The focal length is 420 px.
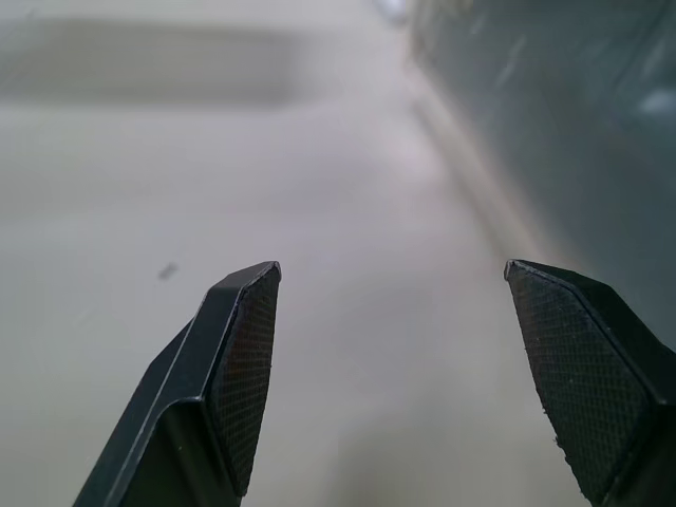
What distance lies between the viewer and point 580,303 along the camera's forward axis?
0.234 ft

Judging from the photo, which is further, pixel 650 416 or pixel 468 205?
pixel 468 205

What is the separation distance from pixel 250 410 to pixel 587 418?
58 mm

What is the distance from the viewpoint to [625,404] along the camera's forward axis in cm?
6.0

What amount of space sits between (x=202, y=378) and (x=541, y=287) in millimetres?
67

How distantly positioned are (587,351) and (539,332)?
0.018 metres

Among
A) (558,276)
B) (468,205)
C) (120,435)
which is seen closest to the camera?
(120,435)

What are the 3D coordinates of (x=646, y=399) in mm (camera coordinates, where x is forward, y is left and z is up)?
(56, -43, -20)

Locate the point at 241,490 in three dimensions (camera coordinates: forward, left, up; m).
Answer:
(0.069, 0.015, -0.040)

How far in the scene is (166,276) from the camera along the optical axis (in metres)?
0.176

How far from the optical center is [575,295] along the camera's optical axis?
0.073 meters

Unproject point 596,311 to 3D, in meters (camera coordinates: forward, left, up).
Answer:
(0.069, -0.044, -0.010)

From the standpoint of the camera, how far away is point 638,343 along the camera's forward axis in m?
0.063

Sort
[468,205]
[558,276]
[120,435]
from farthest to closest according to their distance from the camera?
[468,205], [558,276], [120,435]

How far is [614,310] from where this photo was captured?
6.9cm

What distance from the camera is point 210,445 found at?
0.200 ft

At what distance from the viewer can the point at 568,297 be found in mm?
74

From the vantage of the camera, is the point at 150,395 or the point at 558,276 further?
the point at 558,276

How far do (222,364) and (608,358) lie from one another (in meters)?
0.060

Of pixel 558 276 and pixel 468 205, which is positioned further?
pixel 468 205

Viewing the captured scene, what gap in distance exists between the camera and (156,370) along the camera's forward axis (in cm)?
6.3
